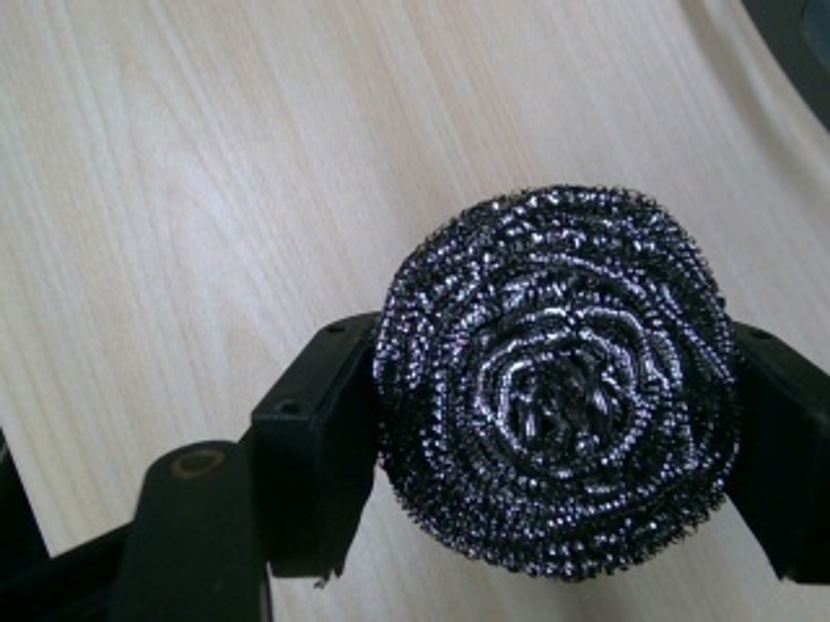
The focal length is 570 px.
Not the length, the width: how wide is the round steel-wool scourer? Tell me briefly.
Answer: Looks like 5.0cm.
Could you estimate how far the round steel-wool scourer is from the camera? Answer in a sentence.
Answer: It's about 7.5cm away.
